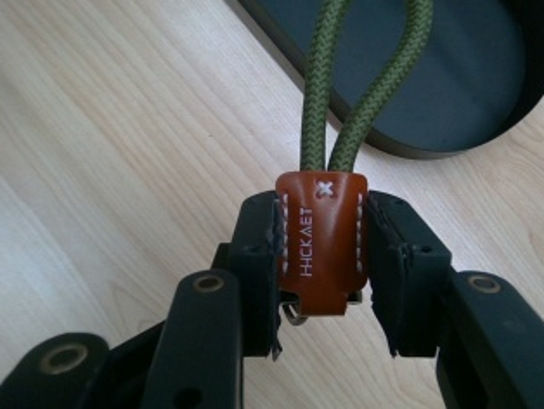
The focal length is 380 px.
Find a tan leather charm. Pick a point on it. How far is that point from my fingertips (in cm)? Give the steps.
Where the fingertips would meet: pixel (320, 222), depth ≈ 11.2 cm
Tan leather charm: pixel (323, 260), depth ≈ 9.7 cm
Ahead = object depth − fingertip depth = 9.7 − 11.2 = -1.5 cm
Right of the fingertips ≈ 0.0 cm
Down from the fingertips ≈ 0.9 cm
Total distance = √(ahead² + right² + down²) = √((-1.5)² + 0.0² + 0.9²) = 1.7 cm
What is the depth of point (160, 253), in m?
0.243
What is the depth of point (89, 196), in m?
0.245
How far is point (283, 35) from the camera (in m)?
0.249
